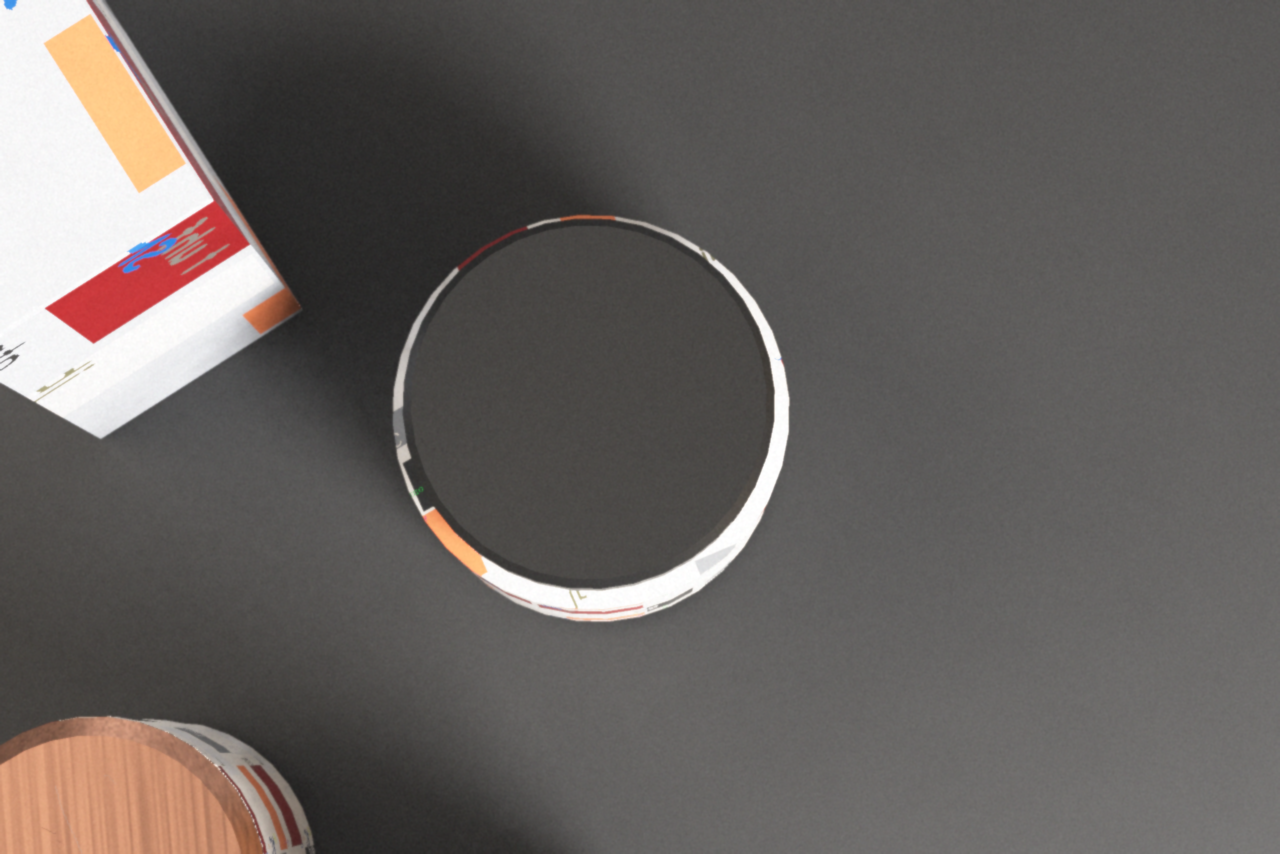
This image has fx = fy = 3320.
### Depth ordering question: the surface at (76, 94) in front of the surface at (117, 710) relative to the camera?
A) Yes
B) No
A

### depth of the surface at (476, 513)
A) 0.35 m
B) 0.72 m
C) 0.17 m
B

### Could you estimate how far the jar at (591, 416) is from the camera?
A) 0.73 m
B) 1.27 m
A

